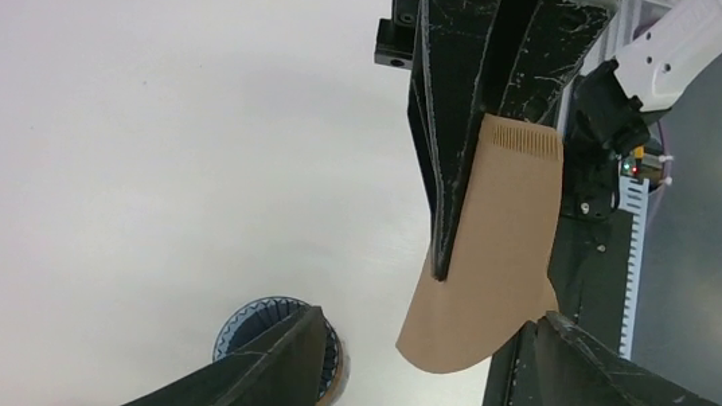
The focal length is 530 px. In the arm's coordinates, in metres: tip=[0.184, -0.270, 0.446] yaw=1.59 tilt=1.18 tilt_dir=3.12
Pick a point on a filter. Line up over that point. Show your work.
Filter: pixel (483, 258)
Going straight down, the gripper lands at: (413, 353)
Gap right in the image: about 0.022 m
Gap up in the image: about 0.028 m
Image right, in the arm's axes = (cos(yaw), sin(yaw)) = (cos(1.59), sin(1.59)) = (-0.019, 1.000)
Image up, in the arm's axes = (-sin(yaw), cos(yaw)) = (-1.000, -0.019)
Move = gap right * image right + gap up * image up = 0.022 * (-0.019, 1.000) + 0.028 * (-1.000, -0.019) = (-0.028, 0.021) m
Target = tip + move = (0.184, -0.270) + (-0.028, 0.021) = (0.156, -0.249) m
Length of the move = sqrt((-0.028)^2 + 0.021^2) = 0.035 m
Lined up before the move (within 0.02 m)? 0.035 >= 0.02, so no
